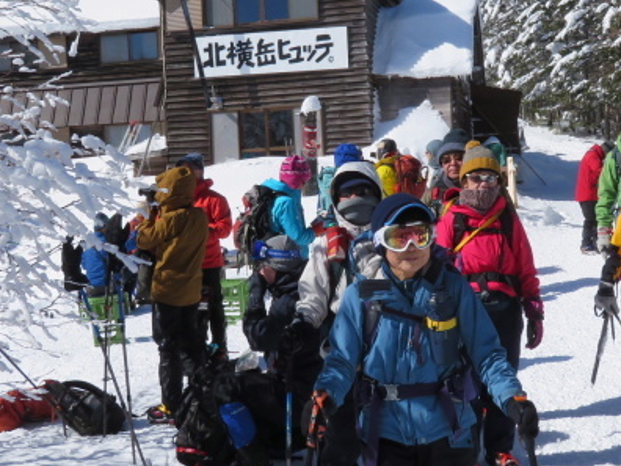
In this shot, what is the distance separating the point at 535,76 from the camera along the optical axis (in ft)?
121

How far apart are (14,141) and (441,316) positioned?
6.93ft

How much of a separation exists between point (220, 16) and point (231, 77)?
1752mm

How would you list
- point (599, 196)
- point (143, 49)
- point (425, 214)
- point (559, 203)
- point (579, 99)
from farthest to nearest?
point (579, 99)
point (143, 49)
point (559, 203)
point (599, 196)
point (425, 214)

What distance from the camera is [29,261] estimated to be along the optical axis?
359cm

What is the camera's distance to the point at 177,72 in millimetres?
19938

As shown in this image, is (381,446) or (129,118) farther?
(129,118)

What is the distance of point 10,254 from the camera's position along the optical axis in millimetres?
3340

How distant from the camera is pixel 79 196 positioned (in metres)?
3.18

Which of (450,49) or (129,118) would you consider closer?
(450,49)

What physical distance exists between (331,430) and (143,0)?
21617 millimetres

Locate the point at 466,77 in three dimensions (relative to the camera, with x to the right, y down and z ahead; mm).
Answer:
(4453, -4433, 19793)

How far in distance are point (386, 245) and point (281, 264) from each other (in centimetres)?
188

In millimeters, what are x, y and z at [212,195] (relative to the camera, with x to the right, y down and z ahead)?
(-949, -383, 7035)

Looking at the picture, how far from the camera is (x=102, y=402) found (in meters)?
5.74

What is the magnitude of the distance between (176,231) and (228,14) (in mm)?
15166

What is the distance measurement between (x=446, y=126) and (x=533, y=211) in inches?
144

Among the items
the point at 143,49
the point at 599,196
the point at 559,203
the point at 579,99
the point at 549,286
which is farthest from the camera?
the point at 579,99

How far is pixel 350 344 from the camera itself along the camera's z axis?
10.2 ft

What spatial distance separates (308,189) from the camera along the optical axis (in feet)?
55.2

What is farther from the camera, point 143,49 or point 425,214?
point 143,49

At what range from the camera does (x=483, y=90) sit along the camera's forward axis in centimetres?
2180

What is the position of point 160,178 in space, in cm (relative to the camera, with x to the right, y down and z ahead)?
(-120, -46, 582)
